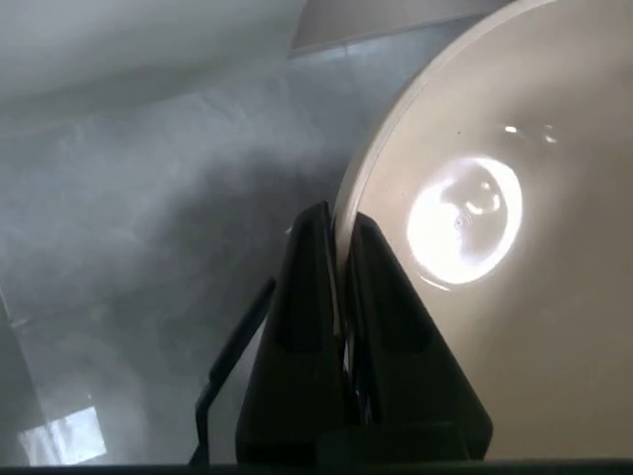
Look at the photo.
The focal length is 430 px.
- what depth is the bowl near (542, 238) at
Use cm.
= 17.5
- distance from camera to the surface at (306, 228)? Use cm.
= 10.5
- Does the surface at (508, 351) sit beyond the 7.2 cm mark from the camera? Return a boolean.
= true
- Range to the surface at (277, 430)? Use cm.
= 6.6
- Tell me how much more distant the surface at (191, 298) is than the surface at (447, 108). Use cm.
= 45.2
